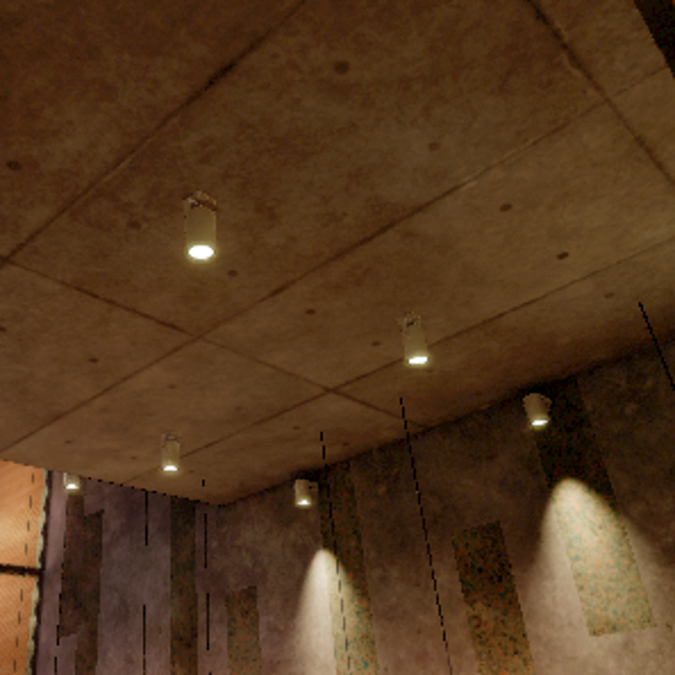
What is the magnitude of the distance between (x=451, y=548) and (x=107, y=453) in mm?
3336

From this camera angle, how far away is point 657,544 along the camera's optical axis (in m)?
5.79

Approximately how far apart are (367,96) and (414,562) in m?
4.88

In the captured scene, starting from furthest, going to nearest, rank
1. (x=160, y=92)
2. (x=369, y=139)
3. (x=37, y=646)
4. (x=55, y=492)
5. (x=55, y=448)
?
(x=55, y=492) > (x=37, y=646) > (x=55, y=448) > (x=369, y=139) > (x=160, y=92)

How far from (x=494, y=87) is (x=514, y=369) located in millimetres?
3267

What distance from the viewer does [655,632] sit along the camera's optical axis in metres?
5.63

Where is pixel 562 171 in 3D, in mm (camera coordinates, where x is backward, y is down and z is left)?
(-4073, -914, -1201)

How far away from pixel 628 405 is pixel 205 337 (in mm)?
3495

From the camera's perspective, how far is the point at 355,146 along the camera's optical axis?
12.0 feet

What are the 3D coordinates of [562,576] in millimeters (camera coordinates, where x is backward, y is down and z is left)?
(-6152, 1894, -1758)

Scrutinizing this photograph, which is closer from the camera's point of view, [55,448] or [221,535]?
[55,448]

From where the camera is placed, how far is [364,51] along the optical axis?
315 centimetres

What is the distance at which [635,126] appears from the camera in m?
3.83

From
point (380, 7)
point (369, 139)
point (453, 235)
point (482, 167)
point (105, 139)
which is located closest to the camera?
point (380, 7)

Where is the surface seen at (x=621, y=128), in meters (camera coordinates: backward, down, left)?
(-3.83, -1.08, -1.42)

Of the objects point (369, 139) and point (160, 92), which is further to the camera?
point (369, 139)

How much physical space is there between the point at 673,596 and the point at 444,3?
4.61 meters

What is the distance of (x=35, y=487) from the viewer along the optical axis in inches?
467

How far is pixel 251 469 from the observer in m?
7.79

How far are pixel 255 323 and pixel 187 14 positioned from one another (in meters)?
2.56

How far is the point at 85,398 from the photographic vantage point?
19.1 ft

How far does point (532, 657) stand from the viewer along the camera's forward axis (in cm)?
611

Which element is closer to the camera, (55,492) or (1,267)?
(1,267)
